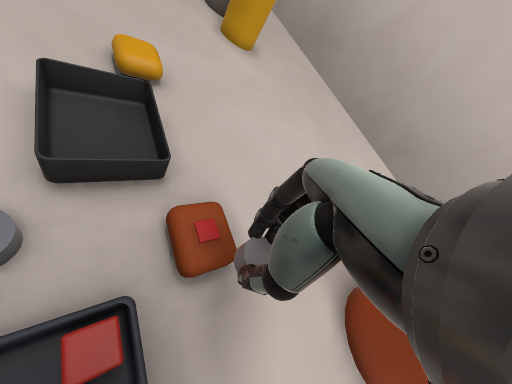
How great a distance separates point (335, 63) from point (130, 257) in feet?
6.023

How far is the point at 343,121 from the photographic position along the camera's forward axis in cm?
81.9

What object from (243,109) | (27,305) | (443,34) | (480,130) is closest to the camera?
(27,305)

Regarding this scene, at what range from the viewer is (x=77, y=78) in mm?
270

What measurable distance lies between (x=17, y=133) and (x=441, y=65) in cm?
163.7

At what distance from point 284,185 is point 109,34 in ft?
1.550

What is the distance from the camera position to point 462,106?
104.5cm

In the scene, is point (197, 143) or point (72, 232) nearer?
point (72, 232)

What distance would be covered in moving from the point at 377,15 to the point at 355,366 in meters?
1.817

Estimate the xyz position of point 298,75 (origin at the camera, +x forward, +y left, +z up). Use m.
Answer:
(0.829, -0.171, 0.470)

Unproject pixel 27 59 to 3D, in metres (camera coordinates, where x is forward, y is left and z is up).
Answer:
(0.277, 0.308, 0.179)

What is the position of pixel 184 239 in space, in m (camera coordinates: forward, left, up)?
(0.225, 0.078, -0.052)

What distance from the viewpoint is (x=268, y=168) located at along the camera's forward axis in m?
0.421

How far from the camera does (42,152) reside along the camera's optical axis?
0.203 metres

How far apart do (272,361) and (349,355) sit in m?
0.132

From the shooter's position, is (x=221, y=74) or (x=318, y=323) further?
(x=221, y=74)

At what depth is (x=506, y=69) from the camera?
0.927 meters

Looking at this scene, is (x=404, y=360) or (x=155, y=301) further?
(x=404, y=360)

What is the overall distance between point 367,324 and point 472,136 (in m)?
1.269

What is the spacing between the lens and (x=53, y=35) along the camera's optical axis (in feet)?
1.047

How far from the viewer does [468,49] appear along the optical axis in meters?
1.013

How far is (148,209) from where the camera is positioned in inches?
10.10

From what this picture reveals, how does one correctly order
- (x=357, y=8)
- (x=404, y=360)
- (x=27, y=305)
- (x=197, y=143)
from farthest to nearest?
1. (x=357, y=8)
2. (x=197, y=143)
3. (x=404, y=360)
4. (x=27, y=305)
